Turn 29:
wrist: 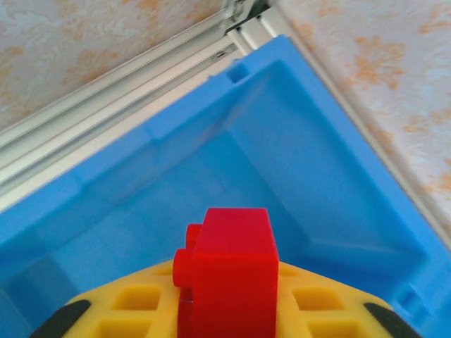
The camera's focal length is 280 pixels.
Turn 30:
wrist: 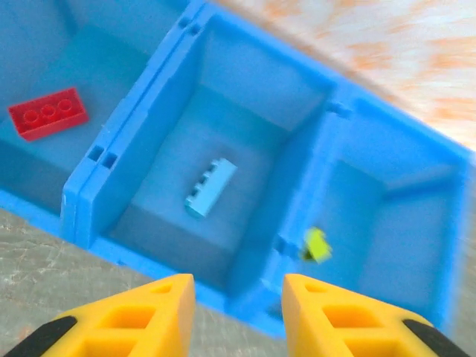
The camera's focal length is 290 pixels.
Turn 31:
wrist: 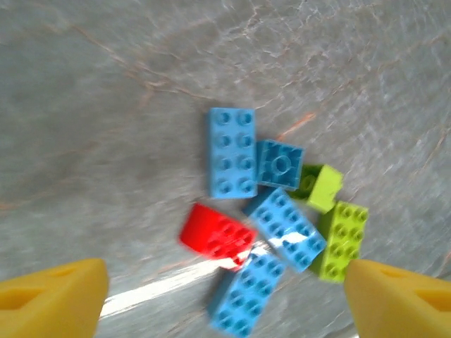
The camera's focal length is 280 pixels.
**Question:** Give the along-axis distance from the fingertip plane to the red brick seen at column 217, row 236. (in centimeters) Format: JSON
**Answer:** {"answer_cm": 8.5}

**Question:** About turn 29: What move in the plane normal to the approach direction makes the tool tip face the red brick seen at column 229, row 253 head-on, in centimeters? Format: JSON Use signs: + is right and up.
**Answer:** {"right_cm": 0.1, "up_cm": 2.8}

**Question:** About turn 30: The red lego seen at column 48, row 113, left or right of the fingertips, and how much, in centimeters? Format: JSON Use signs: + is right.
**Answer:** {"right_cm": -19.4}

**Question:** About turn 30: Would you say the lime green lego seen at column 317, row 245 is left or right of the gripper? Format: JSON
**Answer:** {"answer": "right"}

